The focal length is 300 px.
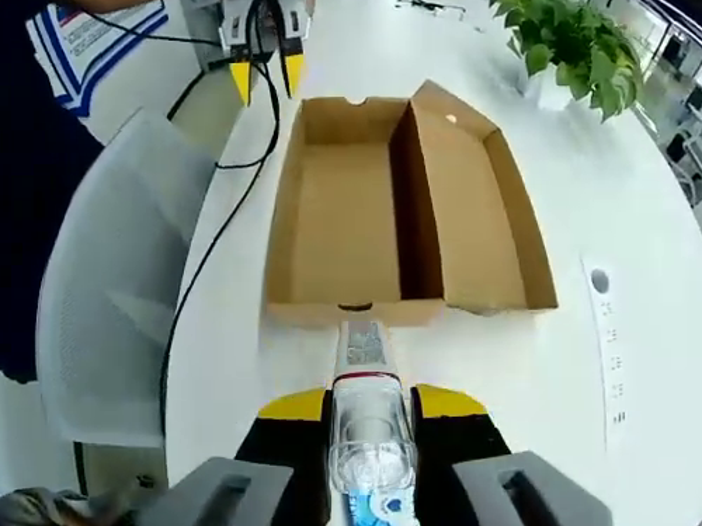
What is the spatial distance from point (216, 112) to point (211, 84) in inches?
19.45

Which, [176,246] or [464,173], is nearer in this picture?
[464,173]

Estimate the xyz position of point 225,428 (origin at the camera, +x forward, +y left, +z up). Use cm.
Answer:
(27.0, 14.3, -18.3)

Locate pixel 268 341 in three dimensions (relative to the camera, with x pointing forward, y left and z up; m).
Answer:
(0.314, 0.092, -0.087)

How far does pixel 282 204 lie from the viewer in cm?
29.9

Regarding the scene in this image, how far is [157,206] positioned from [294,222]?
0.210 metres

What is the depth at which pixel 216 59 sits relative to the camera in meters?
1.896

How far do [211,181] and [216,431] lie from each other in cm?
36.2

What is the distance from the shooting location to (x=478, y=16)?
81.2 centimetres

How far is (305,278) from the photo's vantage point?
0.342 meters

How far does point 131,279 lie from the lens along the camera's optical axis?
301mm

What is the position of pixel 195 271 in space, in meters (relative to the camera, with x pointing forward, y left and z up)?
(0.352, 0.205, -0.011)

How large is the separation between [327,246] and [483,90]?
1.665ft

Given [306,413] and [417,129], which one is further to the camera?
[417,129]

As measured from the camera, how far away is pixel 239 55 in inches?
8.90

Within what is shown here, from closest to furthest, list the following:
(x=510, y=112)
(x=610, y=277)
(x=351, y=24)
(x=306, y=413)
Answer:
(x=306, y=413)
(x=610, y=277)
(x=510, y=112)
(x=351, y=24)

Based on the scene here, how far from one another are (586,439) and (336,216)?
45.1 centimetres

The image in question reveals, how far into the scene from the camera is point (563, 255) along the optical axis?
0.348 m

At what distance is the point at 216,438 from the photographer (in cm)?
26.5

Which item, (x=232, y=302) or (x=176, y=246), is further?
(x=176, y=246)

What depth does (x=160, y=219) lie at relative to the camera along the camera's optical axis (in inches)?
14.05

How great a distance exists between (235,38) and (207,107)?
1986 millimetres

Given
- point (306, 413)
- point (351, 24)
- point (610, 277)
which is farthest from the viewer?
point (351, 24)
